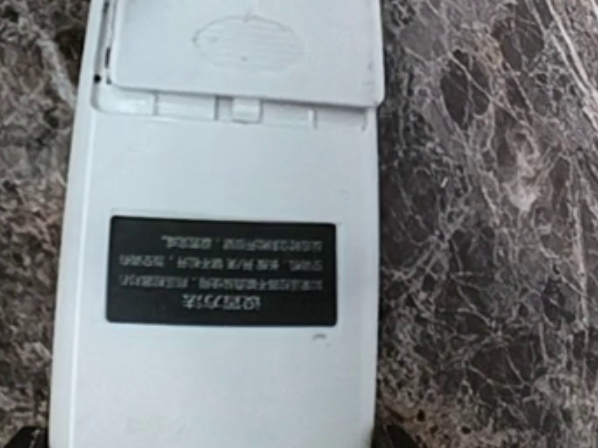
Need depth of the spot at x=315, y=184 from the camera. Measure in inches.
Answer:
3.9 in.
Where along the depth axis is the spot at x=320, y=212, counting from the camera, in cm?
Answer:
It's roughly 9.9 cm from the lens.
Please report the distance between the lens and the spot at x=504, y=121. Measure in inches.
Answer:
It's 5.6 in away.
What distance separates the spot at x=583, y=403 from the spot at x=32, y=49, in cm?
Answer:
About 15.3 cm.
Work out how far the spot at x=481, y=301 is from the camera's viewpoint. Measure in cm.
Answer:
The depth is 13.2 cm.
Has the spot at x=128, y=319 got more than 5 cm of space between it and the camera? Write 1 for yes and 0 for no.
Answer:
1
